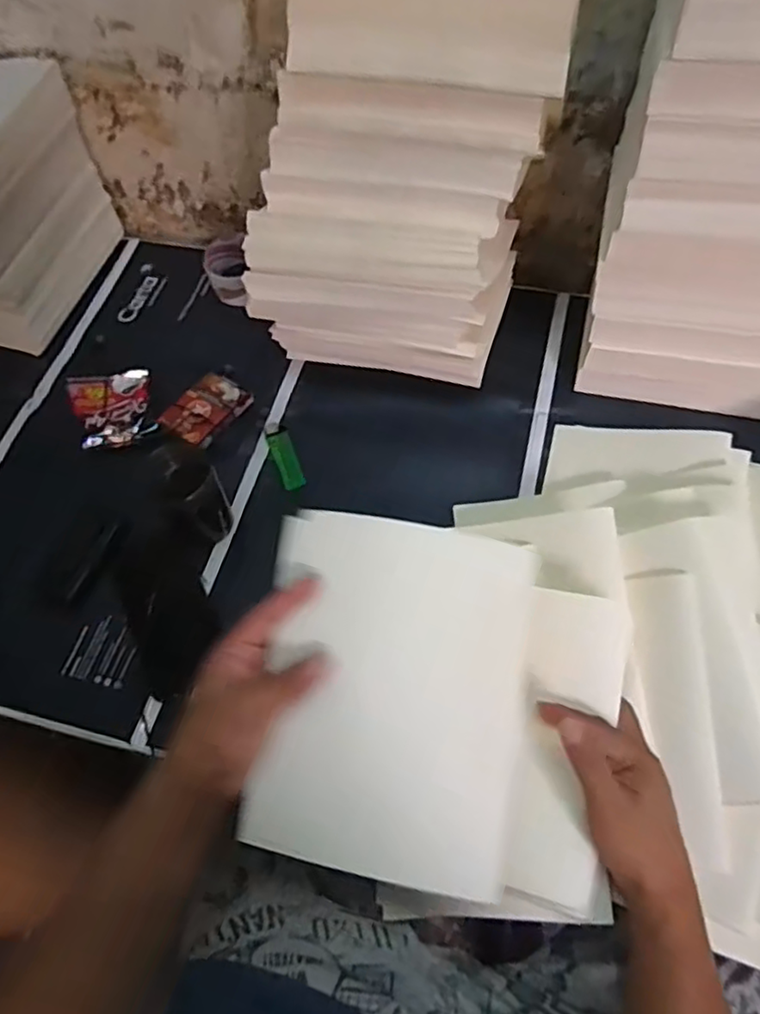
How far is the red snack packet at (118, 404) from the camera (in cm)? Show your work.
Endpoints: (67, 398), (150, 384)
Actual size ~ 9.3 cm
Size in the image = sqrt((150 - 67)**2 + (398 - 384)**2) = 84 px
Focal length ~ 640 px
Depth = focal length * actual size / size in the image = 640 * 9.3 / 84 = 70.9 cm
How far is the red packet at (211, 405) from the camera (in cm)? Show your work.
Endpoints: (176, 437), (235, 382)
Actual size ~ 8.9 cm
Size in the image = sqrt((235 - 176)**2 + (437 - 382)**2) = 81 px
Depth = focal length * actual size / size in the image = 640 * 8.9 / 81 = 70.3 cm
